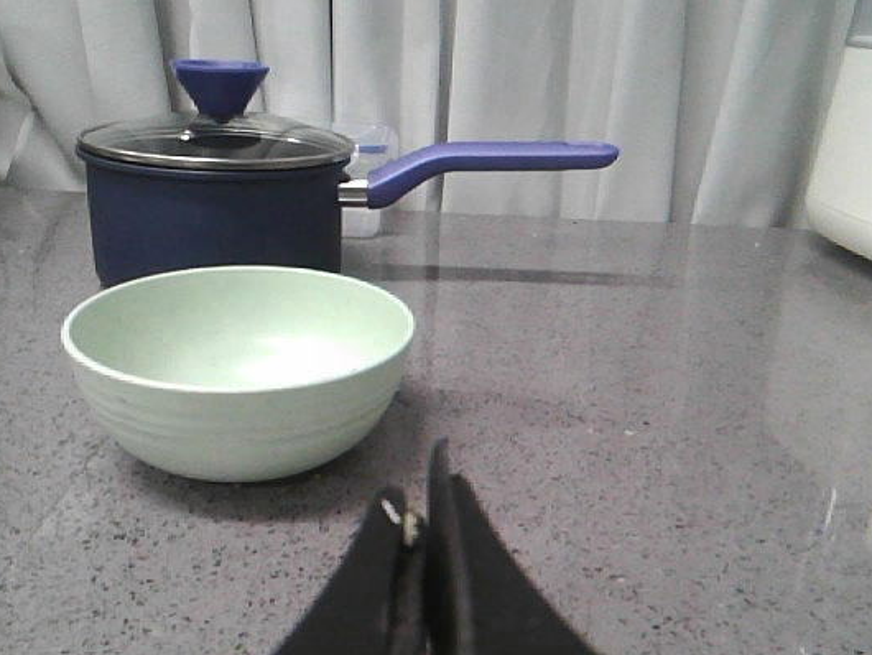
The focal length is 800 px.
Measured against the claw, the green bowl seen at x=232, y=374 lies left.
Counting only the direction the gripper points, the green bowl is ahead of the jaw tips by 0.243 metres.
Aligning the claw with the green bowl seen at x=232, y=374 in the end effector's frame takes 0.083 metres left and 0.081 metres down.
